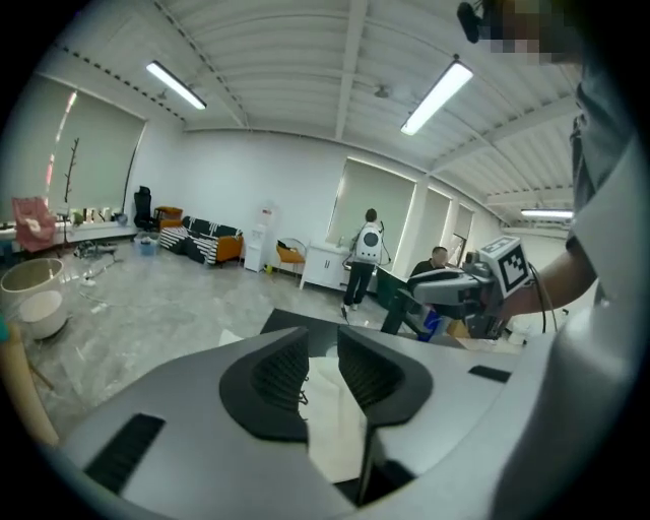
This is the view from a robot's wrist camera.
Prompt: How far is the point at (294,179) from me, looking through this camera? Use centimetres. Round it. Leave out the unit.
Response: 276

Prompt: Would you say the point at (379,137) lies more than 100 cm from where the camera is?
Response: Yes

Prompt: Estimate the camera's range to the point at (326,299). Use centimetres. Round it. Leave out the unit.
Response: 243

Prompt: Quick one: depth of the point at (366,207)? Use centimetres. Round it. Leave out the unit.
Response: 294

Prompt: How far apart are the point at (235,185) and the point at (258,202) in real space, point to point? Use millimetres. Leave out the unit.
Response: 664

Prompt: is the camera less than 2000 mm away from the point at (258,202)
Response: No

